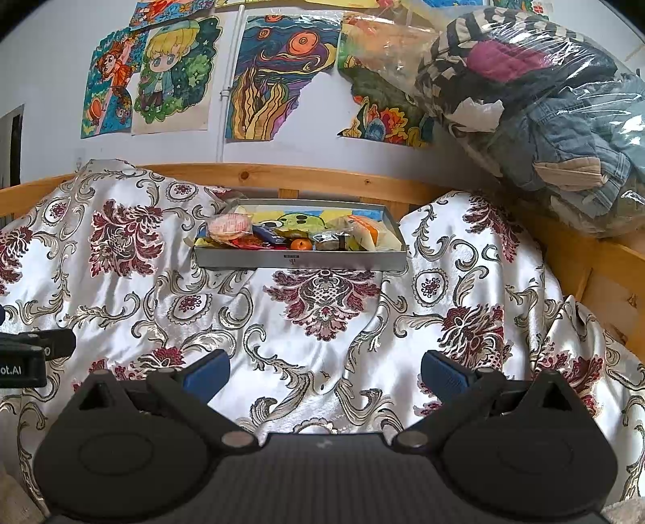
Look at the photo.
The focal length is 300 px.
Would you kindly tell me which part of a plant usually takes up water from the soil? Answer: The roots usually take up water from the soil.
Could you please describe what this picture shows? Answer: The picture shows a black gripper in front of a shallow box of colourful wrapped items resting on white fabric with a red and gold pattern, with a wooden rail, bright artwork on the wall and a clear bag of clothes behind it.
what is distance of the surface at (437, 224) to the camera
Roughly is fine. Reply in plain English. Answer: Measured from the camera, the surface at (437, 224) is 21 inches away.
I need to know if the grey tray at (300, 258) is closer than 40 inches to the camera. Yes or no? Answer: yes
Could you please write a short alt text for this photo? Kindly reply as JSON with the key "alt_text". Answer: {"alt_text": "A gripper facing a shallow box of wrapped items on patterned fabric, with colourful pictures on the wall and a clear bag of clothes to the right"}
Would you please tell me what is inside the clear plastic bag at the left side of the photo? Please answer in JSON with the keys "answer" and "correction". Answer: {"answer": "Folded or bundled clothes and fabric, including what looks like denim", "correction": "The clear plastic bag is at the upper right, not the left"}
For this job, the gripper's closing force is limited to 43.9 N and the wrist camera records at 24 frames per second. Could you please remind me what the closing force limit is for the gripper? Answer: The gripper's closing force is limited to 43.9 N.
Less than 10 inches from the camera: is that where the surface at (306, 274) is? Yes or no? Answer: no
